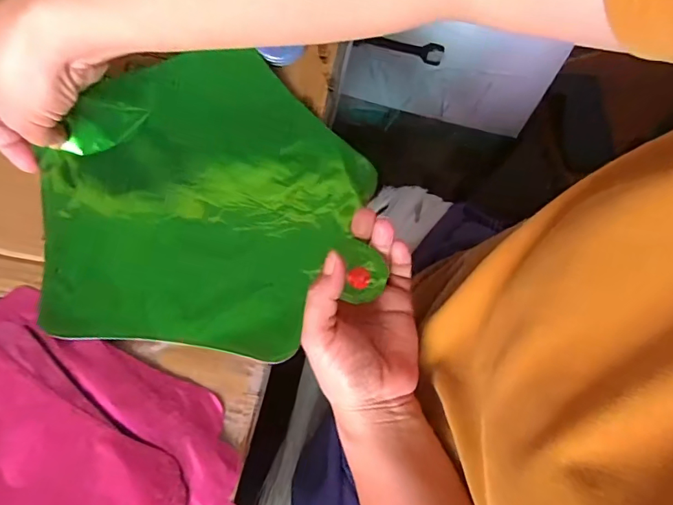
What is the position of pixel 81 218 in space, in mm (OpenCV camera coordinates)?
(-179, -24, 321)

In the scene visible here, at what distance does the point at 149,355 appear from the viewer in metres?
0.299

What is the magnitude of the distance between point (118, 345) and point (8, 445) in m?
0.081

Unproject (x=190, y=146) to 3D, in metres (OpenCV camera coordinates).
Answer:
(-0.107, -0.077, 0.338)

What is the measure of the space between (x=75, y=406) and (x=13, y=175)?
0.172m

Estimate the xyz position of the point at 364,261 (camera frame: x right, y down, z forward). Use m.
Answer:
(0.019, 0.007, 0.323)

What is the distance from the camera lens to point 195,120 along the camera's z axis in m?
0.339

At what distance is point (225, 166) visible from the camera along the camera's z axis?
0.337 meters

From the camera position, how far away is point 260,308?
0.304 m

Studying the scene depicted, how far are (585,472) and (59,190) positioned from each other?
1.146ft

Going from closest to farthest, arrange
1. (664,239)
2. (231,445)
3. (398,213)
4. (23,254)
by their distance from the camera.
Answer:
1. (664,239)
2. (231,445)
3. (23,254)
4. (398,213)

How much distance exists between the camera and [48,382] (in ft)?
0.922

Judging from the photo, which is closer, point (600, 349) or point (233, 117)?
point (600, 349)

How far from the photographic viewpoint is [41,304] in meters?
0.296

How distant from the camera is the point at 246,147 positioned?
0.342 m

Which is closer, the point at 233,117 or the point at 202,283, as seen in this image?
the point at 202,283

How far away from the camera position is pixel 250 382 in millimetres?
297

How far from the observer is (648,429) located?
0.503 feet

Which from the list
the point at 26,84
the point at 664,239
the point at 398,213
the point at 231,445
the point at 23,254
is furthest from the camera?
the point at 398,213

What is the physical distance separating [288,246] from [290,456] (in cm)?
28.8

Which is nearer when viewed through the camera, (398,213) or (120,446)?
(120,446)

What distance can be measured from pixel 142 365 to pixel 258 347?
0.253 feet

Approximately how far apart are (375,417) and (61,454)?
0.189m
